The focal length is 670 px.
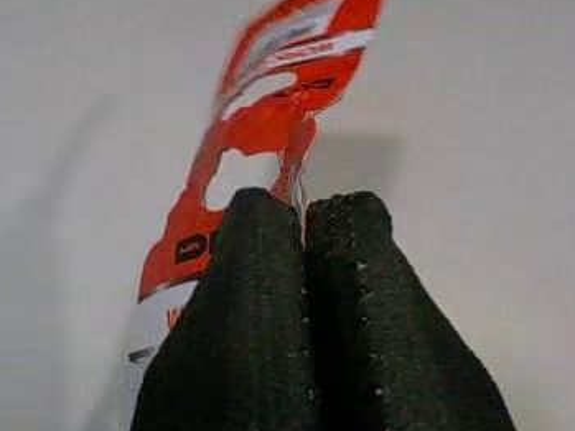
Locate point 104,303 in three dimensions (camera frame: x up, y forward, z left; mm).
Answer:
(-25, 193, 53)

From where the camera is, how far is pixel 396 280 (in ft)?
0.24

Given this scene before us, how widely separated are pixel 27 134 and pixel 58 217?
0.157 feet

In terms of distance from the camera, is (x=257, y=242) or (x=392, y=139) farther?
(x=392, y=139)

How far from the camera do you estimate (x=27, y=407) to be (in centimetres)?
16.6

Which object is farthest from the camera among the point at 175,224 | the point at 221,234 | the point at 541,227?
the point at 541,227

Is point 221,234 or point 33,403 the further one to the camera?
point 33,403

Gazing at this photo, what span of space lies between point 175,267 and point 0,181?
0.383ft

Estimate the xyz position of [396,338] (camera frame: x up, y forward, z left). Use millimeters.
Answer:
(-12, 68, -11)

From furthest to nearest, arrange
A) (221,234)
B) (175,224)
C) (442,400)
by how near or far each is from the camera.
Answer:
(175,224)
(221,234)
(442,400)

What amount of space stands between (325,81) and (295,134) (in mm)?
17

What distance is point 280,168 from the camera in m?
0.13

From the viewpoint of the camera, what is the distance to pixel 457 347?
0.229 feet

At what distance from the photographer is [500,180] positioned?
0.882 feet

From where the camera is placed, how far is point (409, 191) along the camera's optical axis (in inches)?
10.02

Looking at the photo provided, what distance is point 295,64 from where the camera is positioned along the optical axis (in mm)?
156

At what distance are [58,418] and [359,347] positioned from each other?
4.81 inches

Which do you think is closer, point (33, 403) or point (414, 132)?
point (33, 403)

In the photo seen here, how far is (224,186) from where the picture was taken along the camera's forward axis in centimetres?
14.4

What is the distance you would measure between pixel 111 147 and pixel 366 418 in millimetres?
199

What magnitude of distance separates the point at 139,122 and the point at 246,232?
0.621ft

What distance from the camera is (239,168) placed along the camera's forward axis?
0.488 feet

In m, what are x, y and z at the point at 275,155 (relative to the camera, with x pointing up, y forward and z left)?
(0.013, 0.144, 0.003)
